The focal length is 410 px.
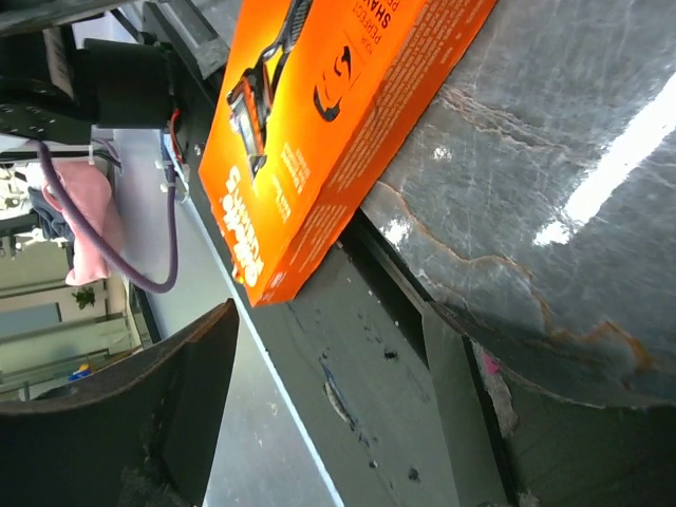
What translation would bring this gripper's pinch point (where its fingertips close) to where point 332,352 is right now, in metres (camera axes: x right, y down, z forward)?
(0.000, 0.028, 0.059)

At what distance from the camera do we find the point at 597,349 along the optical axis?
0.347ft

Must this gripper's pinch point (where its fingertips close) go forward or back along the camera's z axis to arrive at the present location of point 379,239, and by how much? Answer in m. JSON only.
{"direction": "forward", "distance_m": 0.028}

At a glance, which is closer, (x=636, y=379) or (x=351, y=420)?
(x=636, y=379)

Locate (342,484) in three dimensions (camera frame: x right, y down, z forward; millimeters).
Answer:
(3, 120, 214)

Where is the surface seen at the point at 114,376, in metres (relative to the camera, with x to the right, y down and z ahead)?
(-0.045, 0.025, 0.083)

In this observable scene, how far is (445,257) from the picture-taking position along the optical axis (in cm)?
14.3

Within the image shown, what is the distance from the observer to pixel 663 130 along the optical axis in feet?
0.288

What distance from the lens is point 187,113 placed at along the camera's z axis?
30.9 centimetres

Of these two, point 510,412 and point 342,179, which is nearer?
point 510,412

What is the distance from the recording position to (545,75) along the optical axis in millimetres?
106

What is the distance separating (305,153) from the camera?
0.524ft

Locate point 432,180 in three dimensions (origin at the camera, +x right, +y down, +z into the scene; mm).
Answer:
(33, -26, 143)

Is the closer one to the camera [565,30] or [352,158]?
[565,30]

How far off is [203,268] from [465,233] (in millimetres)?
278

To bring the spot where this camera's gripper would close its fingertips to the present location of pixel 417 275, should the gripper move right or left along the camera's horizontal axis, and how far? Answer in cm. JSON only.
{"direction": "right", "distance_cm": 3.2}

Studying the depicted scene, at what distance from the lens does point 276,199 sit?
183 millimetres

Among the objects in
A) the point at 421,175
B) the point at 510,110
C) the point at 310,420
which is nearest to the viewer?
the point at 510,110

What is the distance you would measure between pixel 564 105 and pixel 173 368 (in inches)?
4.45

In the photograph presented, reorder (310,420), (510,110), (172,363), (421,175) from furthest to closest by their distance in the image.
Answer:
(310,420) → (421,175) → (510,110) → (172,363)

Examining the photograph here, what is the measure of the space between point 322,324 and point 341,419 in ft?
0.159

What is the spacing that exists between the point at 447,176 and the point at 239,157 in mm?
117

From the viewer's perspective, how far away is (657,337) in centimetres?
9.5

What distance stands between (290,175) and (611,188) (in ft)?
0.370

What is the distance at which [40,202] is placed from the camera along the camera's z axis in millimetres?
677

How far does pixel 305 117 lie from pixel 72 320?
5.910 metres

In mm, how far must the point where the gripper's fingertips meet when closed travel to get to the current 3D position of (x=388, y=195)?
51
